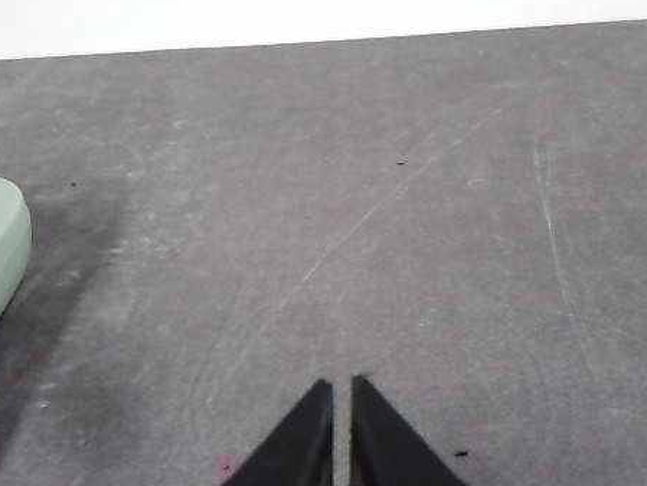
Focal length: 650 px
Find the depth of the spot at pixel (52, 43). Round it. Use a full sentence.
By my estimate, the spot at pixel (52, 43) is 0.68m from the camera.
what depth is the spot at pixel (64, 391) at
Round it. Use a full sentence.
By my estimate, the spot at pixel (64, 391) is 0.29m from the camera.
Find the depth of the spot at pixel (152, 459). Round it. Use a full sentence.
The estimated depth of the spot at pixel (152, 459) from the camera is 0.25m.
